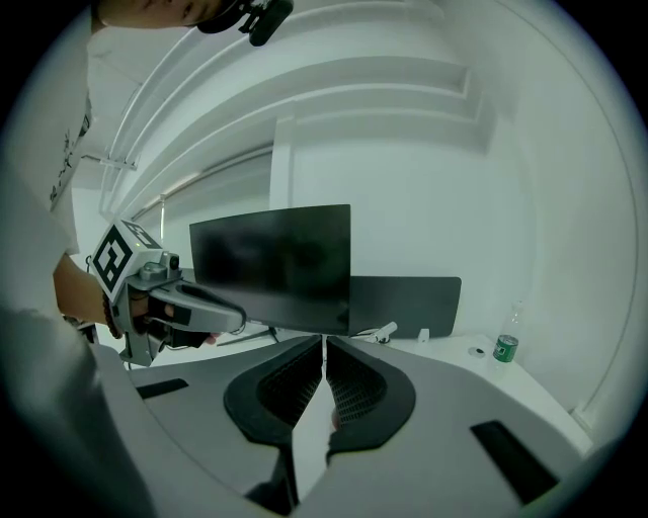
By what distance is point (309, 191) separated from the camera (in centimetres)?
59.9

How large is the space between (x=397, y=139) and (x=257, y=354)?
759 millimetres

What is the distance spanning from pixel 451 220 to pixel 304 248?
1.793 ft

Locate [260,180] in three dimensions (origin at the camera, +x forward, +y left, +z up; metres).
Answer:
(0.841, 0.395, 0.482)

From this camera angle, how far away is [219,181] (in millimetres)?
942

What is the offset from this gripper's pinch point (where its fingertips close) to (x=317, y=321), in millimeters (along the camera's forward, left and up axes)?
(317, 15, -127)

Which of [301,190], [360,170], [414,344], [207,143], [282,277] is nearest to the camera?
[282,277]

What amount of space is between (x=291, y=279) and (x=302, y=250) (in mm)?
90

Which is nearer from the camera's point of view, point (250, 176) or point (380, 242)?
point (380, 242)

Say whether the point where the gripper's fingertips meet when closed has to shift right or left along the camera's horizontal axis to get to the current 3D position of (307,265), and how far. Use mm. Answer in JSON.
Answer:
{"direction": "left", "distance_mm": 40}

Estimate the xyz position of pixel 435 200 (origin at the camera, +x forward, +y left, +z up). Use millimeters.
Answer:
(482, -415, 218)

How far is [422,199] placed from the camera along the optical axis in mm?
495

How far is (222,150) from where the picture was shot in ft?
2.588

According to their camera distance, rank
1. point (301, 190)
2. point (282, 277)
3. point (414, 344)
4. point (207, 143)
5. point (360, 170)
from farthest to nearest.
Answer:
1. point (207, 143)
2. point (301, 190)
3. point (360, 170)
4. point (414, 344)
5. point (282, 277)

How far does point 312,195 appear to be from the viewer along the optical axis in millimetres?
598

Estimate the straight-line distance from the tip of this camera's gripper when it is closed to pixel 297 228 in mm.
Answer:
321

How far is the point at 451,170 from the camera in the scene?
45.2cm

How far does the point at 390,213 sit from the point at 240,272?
55.7 cm

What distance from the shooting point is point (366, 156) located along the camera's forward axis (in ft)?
1.744

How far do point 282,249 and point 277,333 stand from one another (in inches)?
14.92

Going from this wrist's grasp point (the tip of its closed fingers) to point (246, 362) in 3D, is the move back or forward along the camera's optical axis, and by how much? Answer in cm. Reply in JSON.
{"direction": "back", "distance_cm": 4.6}

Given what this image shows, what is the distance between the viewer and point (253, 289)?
450 millimetres

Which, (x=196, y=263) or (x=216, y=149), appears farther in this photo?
(x=216, y=149)

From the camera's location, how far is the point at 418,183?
49.2 cm

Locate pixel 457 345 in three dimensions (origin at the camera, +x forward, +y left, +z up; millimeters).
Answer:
(413, -484, -318)

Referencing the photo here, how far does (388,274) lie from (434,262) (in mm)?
185

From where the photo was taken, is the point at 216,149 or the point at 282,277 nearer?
the point at 282,277
